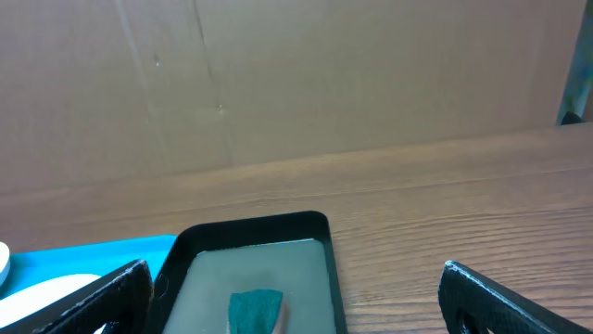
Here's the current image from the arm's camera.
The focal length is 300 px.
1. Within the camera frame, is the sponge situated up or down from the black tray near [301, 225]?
down
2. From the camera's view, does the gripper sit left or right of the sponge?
right
